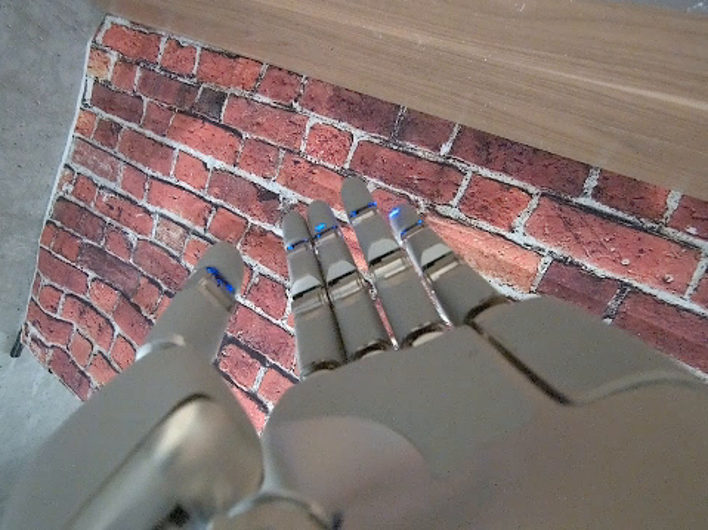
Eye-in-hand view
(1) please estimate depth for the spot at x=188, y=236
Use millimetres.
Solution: It's roughly 667mm from the lens.
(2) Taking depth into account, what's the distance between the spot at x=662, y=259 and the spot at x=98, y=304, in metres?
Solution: Just about 1.031m.
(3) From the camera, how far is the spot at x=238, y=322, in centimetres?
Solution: Roughly 61.0cm.
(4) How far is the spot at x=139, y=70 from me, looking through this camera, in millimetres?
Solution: The spot at x=139, y=70 sits about 713mm away.
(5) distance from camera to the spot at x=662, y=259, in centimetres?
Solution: 46.8cm or so.
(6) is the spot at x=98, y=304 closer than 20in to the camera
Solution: No
